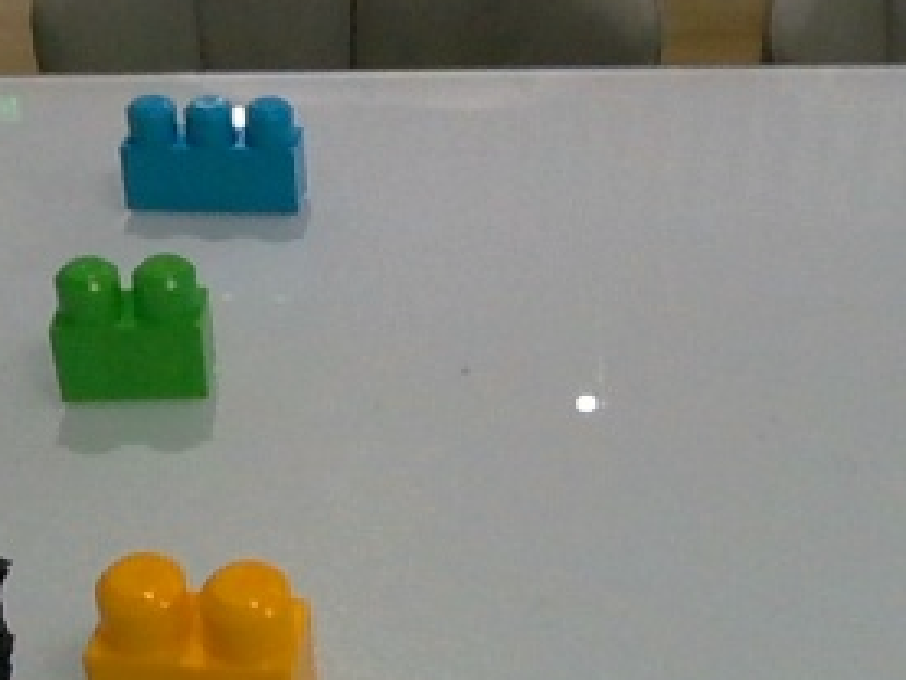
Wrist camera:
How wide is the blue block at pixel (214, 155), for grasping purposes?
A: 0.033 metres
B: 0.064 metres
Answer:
B: 0.064 metres
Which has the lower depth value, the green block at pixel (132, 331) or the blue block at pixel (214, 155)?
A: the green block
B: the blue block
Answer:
A: the green block
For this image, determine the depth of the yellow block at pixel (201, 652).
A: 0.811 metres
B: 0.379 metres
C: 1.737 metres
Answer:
B: 0.379 metres
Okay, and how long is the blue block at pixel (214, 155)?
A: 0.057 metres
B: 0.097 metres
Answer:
B: 0.097 metres
